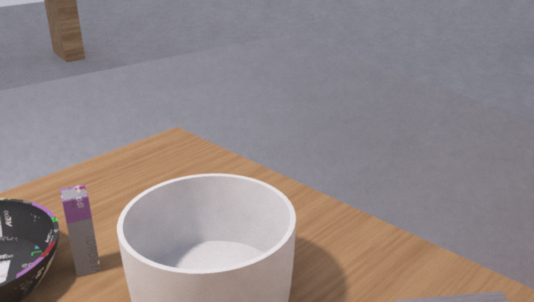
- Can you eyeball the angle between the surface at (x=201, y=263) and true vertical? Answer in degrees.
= 90
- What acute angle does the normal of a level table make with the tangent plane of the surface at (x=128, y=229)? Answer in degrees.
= 1
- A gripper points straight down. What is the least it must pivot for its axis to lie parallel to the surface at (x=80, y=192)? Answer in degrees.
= 90
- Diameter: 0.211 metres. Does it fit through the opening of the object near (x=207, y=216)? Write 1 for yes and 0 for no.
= 0
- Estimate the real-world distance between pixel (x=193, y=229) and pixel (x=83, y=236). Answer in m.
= 0.080
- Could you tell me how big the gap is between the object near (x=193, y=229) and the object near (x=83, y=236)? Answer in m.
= 0.028
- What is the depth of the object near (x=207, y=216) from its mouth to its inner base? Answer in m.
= 0.056
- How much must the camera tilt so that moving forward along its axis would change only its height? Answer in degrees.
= 63
